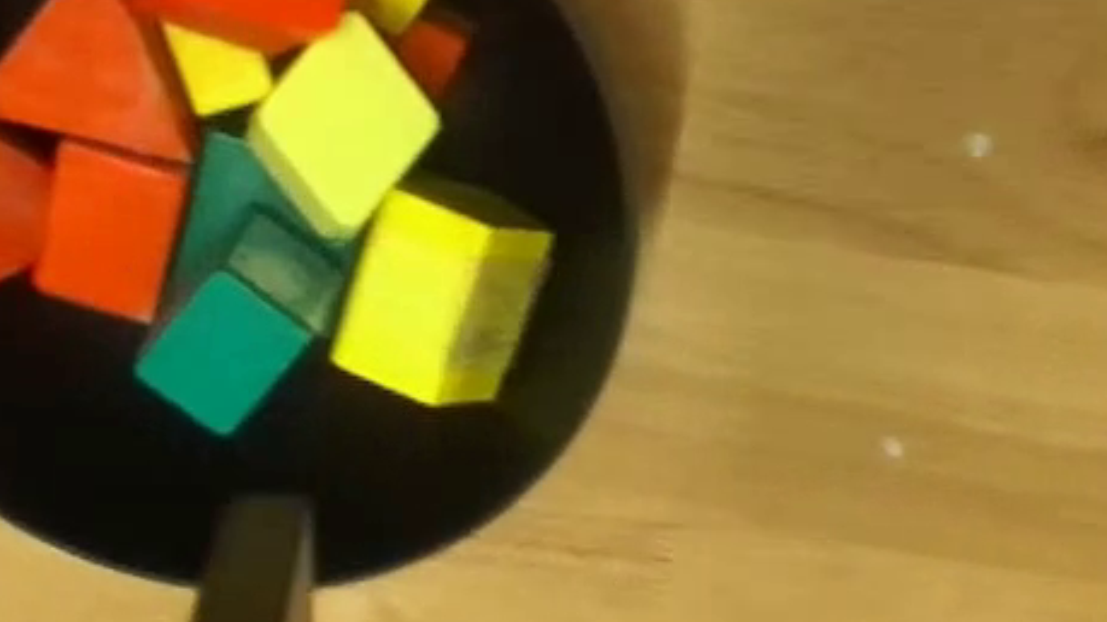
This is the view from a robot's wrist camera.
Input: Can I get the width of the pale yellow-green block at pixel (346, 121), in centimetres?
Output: 3.3
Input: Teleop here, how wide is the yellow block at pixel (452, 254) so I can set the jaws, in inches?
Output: 1.5
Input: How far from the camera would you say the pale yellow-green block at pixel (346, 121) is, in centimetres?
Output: 34.0
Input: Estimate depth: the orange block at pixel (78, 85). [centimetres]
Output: 35.5
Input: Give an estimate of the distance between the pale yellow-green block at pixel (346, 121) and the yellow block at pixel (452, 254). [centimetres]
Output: 3.7
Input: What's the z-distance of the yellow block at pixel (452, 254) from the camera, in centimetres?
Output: 36.0
